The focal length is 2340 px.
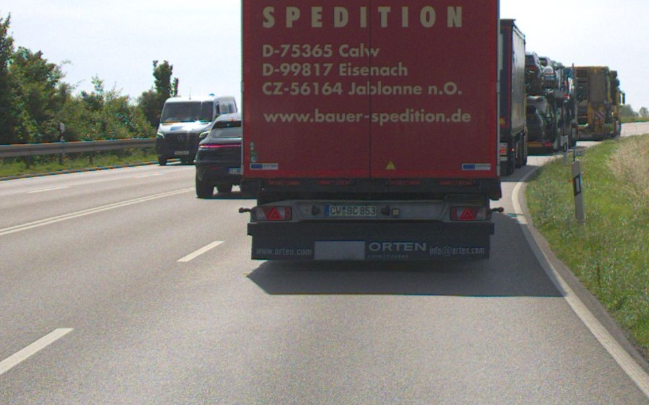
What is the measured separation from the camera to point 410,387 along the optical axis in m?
13.3

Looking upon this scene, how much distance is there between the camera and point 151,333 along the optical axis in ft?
53.8

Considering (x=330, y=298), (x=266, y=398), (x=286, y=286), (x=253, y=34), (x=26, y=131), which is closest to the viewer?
(x=266, y=398)

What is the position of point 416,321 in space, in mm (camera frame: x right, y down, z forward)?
(685, 881, 17422)

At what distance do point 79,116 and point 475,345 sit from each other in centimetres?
6394

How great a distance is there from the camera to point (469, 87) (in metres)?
22.4

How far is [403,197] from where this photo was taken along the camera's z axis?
1019 inches

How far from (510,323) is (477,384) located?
388 cm

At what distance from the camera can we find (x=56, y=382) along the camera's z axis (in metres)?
13.4

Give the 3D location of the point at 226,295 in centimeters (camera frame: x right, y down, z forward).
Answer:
(-84, 79, 2001)

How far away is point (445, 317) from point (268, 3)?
5.35 m

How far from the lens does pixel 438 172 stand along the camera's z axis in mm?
22469

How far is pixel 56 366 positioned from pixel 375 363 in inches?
77.2

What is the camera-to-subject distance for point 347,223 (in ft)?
82.3

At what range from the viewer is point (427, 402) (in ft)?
41.1

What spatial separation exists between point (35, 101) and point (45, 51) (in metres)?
5.22

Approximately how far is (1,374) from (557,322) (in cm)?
509

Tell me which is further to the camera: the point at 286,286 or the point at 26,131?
the point at 26,131

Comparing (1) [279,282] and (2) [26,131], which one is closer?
(1) [279,282]

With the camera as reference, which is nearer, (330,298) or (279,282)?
(330,298)

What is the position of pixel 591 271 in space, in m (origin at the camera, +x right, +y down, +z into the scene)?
(2.64, 0.69, 23.06)

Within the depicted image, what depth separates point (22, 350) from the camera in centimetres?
1523

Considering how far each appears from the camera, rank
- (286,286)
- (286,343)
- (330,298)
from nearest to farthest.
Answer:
1. (286,343)
2. (330,298)
3. (286,286)
